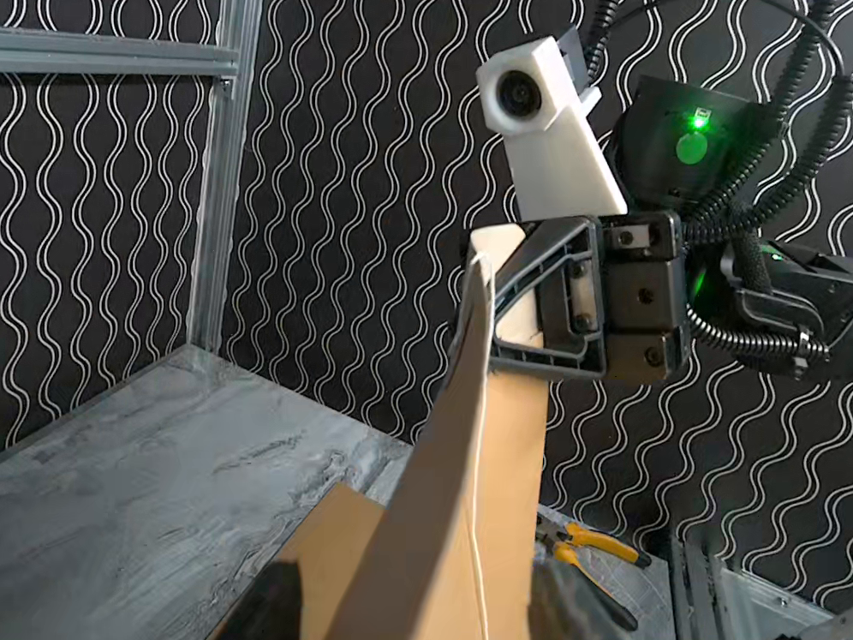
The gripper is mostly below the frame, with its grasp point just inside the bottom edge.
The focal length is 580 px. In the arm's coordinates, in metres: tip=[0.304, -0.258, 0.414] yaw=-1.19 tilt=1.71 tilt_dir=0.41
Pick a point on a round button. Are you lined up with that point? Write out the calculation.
Round button: at (693, 145)
Spot straight below the gripper: below the picture
Error right in the picture ≈ 0.112 m
Error up in the picture ≈ 0.194 m
Picture right, in the arm's axes = (cos(yaw), sin(yaw)) = (cos(-1.19), sin(-1.19)) = (0.372, -0.928)
Picture up, in the arm's axes = (-sin(yaw), cos(yaw)) = (0.928, 0.372)
Move = error right × picture right + error up × picture up = 0.112 × (0.372, -0.928) + 0.194 × (0.928, 0.372) = (0.222, -0.032) m
Goal = tip + move = (0.304, -0.258) + (0.222, -0.032) = (0.526, -0.290) m
Length of the move = √(0.222² + (-0.032)²) = 0.224 m
Lined up (within 0.02 m)? 0.224 ≥ 0.02, so no
